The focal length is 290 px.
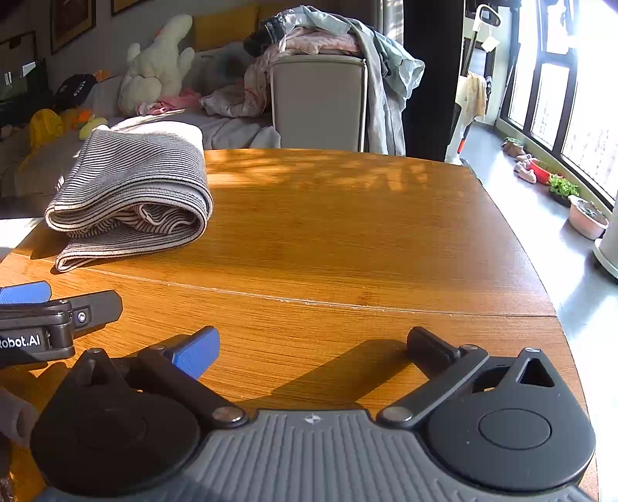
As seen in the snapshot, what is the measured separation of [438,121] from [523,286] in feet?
3.697

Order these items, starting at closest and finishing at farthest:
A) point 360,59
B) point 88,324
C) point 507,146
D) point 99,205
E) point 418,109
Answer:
point 88,324, point 99,205, point 360,59, point 418,109, point 507,146

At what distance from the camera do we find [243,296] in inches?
7.07

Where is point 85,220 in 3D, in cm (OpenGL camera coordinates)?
(-19.4, 3.6, -18.9)

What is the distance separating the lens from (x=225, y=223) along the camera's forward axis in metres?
0.243

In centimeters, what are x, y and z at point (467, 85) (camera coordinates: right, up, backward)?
(79.4, 90.4, -111.7)

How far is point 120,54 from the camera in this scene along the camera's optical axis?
1191 mm

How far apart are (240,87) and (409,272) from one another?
101.2 centimetres

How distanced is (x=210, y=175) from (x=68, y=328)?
0.264 m

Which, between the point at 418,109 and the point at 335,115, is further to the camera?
the point at 418,109

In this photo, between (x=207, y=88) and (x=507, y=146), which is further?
(x=507, y=146)

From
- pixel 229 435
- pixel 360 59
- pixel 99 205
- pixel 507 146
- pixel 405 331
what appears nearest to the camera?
pixel 229 435

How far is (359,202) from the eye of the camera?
0.875 feet

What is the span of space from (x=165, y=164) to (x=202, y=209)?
0.187 ft

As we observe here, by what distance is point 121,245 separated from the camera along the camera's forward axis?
0.206m

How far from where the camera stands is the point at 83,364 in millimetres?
64

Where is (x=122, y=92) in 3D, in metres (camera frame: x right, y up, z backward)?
(-1.044, 0.934, -1.127)

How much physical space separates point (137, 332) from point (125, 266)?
7.5 centimetres

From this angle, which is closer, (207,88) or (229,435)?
(229,435)

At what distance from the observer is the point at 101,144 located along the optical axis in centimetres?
23.0

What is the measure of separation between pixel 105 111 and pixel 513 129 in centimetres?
374.4

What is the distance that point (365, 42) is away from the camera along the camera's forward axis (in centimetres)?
59.2

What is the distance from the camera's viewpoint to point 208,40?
109.4cm
